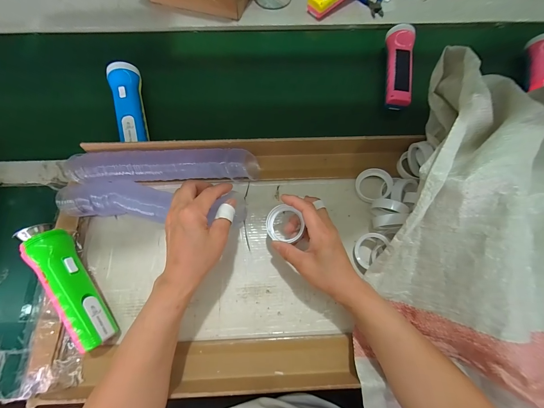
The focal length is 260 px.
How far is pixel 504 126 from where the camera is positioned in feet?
0.840

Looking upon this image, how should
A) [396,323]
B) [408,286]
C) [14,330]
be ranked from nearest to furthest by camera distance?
[396,323], [408,286], [14,330]

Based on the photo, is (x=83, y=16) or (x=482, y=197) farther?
(x=83, y=16)

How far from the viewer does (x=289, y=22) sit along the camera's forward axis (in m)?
0.557

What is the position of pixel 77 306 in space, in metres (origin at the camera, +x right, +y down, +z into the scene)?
(-0.239, 0.127, 0.316)

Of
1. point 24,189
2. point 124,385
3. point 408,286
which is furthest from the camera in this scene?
point 24,189

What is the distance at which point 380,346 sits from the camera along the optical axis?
290mm

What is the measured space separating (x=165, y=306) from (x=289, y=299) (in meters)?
0.176

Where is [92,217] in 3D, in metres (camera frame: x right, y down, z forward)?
(-0.275, 0.021, 0.393)

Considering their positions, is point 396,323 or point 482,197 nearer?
point 482,197

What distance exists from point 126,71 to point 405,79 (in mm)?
505

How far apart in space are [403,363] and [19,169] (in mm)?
623

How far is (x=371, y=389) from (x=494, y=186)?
0.855 feet

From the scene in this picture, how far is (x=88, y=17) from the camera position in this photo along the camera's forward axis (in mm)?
535

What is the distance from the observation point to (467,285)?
0.265m

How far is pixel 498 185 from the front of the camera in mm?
242

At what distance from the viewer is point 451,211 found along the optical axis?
267 millimetres

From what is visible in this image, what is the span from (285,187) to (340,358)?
0.845ft

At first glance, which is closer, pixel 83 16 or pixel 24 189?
pixel 24 189

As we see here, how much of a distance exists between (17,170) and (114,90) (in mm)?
209

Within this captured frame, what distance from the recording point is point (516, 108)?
26.8 centimetres

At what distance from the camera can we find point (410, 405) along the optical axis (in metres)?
0.274

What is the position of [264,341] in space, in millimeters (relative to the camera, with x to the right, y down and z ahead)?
(-10, 186, 349)
